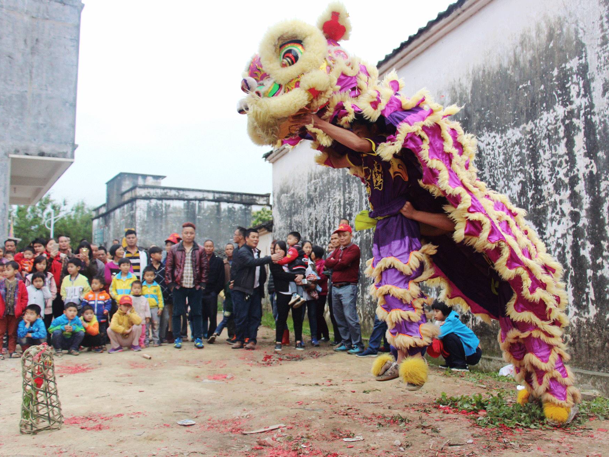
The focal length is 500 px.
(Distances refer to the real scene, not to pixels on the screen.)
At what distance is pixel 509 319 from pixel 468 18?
390 centimetres

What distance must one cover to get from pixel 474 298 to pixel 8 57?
412 inches

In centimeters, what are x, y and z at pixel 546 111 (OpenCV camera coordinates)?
(232, -112, 483)

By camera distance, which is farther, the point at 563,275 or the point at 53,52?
the point at 53,52

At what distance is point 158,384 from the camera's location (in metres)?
4.75

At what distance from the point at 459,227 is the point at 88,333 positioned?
5599 mm

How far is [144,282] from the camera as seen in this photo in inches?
290

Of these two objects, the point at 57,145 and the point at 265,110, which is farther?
the point at 57,145

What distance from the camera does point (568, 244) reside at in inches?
180

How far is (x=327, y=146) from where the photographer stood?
3.33 metres

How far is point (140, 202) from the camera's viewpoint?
21.0m

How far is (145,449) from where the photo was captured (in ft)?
9.33

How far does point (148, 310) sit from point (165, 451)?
4548mm

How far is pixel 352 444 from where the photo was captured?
9.90ft

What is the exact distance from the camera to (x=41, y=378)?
3.31 meters

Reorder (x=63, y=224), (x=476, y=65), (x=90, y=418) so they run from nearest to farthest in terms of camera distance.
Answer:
(x=90, y=418) < (x=476, y=65) < (x=63, y=224)

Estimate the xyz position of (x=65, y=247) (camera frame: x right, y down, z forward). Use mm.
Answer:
(-3799, 295, 7991)

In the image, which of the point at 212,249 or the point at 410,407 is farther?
the point at 212,249

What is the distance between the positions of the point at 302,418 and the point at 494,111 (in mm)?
3870

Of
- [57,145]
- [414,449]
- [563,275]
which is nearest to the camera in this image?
[414,449]

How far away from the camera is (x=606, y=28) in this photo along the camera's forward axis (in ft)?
13.9

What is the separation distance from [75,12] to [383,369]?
1103 centimetres

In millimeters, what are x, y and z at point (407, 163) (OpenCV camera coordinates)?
(660, -419, 3232)
